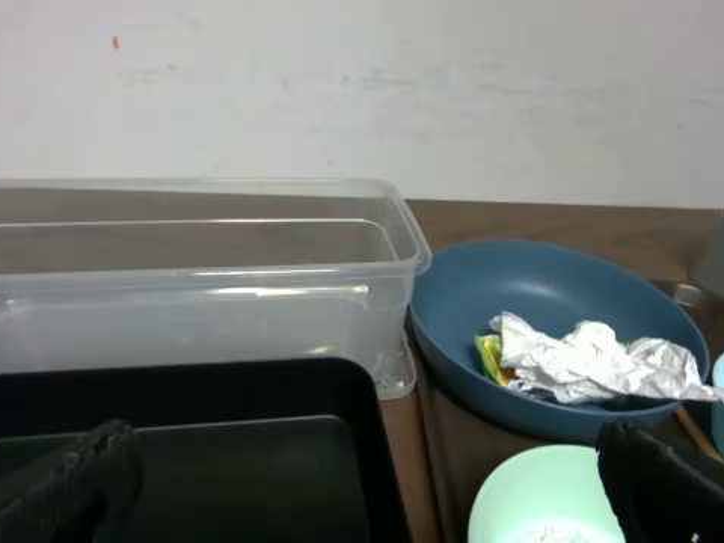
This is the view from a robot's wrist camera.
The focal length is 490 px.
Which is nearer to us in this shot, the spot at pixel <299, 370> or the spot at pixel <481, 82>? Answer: Pretty sure it's the spot at pixel <299, 370>.
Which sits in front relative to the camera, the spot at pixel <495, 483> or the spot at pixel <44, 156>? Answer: That would be the spot at pixel <495, 483>.
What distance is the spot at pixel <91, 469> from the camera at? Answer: Depth: 84 mm.
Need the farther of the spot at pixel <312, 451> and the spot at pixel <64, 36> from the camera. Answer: I'd go with the spot at pixel <64, 36>.
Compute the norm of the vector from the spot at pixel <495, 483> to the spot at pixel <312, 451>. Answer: My estimate is 108 mm.
